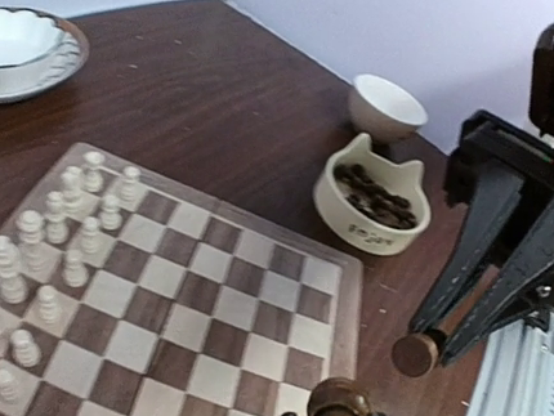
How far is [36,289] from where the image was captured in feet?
0.86

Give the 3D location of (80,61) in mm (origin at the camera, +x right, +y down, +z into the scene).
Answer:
(-220, -160, 431)

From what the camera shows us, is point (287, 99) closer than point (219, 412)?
No

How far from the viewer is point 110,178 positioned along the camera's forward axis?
0.35 metres

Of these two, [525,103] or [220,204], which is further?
[525,103]

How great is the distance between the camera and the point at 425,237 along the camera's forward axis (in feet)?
1.64

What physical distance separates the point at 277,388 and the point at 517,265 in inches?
7.49

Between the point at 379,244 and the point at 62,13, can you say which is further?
the point at 62,13

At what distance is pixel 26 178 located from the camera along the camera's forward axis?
1.139 feet

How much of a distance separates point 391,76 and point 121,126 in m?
0.50

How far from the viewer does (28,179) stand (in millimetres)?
348

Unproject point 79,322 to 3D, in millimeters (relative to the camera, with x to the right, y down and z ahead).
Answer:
(-130, 74, 258)

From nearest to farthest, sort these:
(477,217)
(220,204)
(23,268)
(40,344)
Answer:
(477,217) → (40,344) → (23,268) → (220,204)

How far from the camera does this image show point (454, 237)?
521 mm

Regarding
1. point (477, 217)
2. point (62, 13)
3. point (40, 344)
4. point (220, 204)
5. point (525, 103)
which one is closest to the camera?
point (477, 217)

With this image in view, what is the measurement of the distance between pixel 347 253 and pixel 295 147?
16.0 centimetres

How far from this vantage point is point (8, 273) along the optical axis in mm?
229

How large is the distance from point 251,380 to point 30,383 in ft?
0.47

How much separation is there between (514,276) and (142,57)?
0.54 metres

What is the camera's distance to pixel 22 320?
0.24 m

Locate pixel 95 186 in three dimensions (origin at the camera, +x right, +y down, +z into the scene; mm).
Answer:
(-148, -18, 335)

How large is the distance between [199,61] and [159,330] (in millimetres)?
427

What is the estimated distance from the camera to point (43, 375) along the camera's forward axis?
22.5 cm
